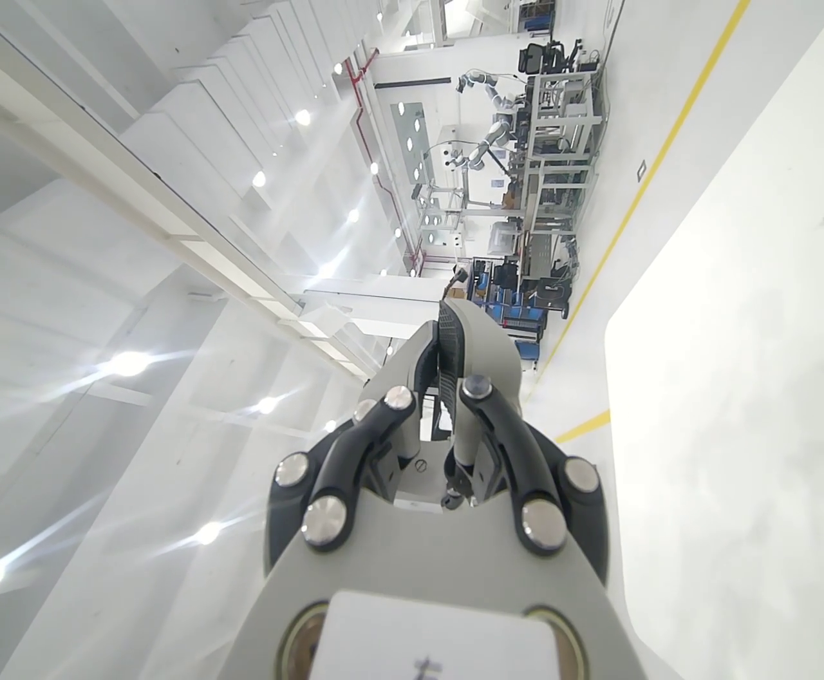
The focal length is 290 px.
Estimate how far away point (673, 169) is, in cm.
180.4
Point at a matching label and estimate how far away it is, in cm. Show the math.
Position in the image: (445, 634)
Opposite edges: (320, 635), (554, 635)
Apparent size = 554 − 320 = 234 px
Real size ≈ 3.7 cm
Distance from the camera = focal length × real size ÷ apparent size = 290 × 3.7 ÷ 234 = 4.6 cm
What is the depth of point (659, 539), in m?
0.431
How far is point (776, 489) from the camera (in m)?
0.270
